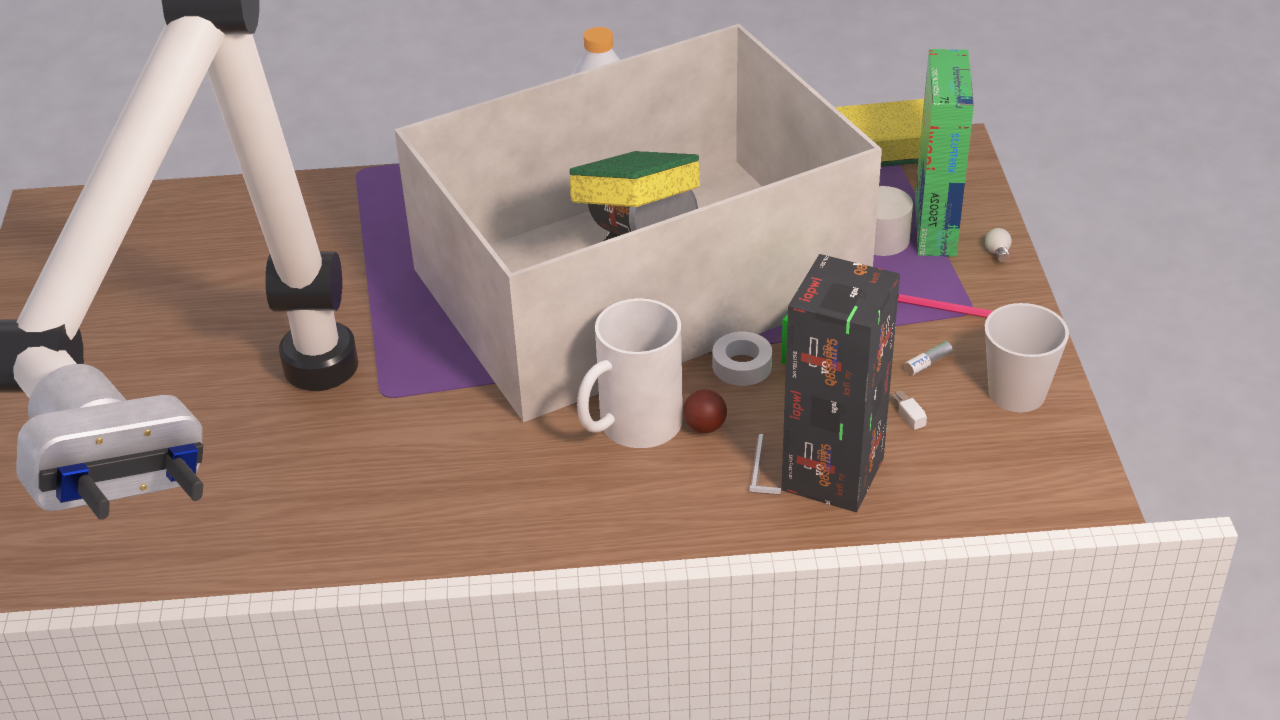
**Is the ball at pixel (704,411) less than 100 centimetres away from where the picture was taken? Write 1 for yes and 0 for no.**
0

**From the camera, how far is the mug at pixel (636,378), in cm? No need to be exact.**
154 centimetres

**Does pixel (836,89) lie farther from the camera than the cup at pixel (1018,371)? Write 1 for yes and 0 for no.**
1

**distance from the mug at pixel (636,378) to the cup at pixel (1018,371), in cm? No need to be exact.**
34 centimetres

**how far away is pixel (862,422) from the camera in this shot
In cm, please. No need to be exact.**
145 centimetres

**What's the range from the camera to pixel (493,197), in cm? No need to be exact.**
178 centimetres

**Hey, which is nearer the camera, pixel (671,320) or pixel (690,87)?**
pixel (671,320)

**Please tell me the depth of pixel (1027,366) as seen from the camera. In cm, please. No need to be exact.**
156 centimetres

